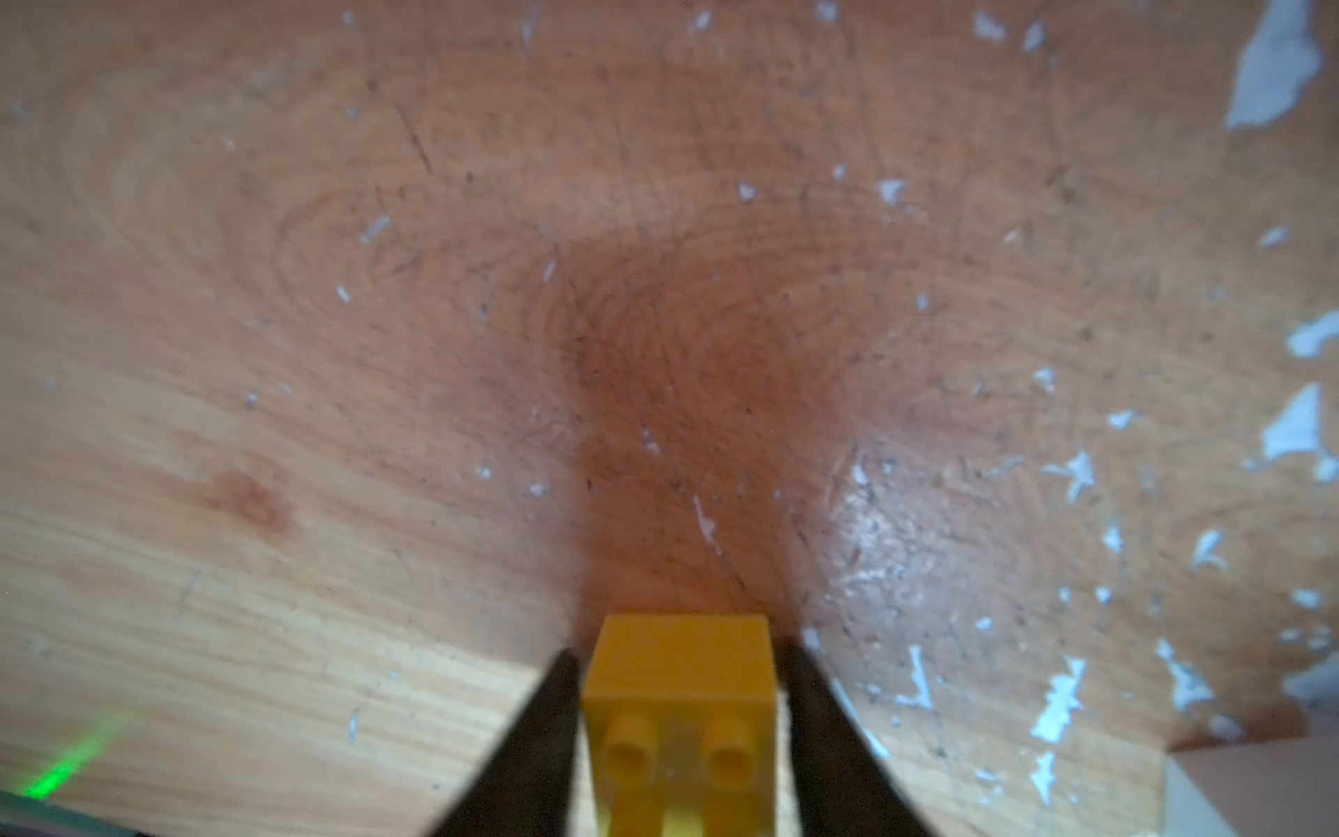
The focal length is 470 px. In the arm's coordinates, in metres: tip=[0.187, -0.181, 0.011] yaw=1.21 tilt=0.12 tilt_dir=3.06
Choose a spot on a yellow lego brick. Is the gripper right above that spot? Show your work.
Yellow lego brick: at (682, 674)
Spot straight below the gripper: (678, 671)
Error right in the image ≈ 0.000 m
Error up in the image ≈ 0.013 m
Image right, in the arm's axes = (cos(yaw), sin(yaw)) = (cos(1.21), sin(1.21)) = (0.353, 0.936)
Image up, in the arm's axes = (-sin(yaw), cos(yaw)) = (-0.936, 0.353)
Move = error right × image right + error up × image up = 0.000 × (0.353, 0.936) + 0.013 × (-0.936, 0.353) = (-0.012, 0.005) m
Target = tip + move = (0.187, -0.181) + (-0.012, 0.005) = (0.175, -0.176) m
Length of the move = √((-0.012)² + 0.005²) = 0.013 m
Lined up (within 0.02 m)? 0.013 < 0.02, so yes
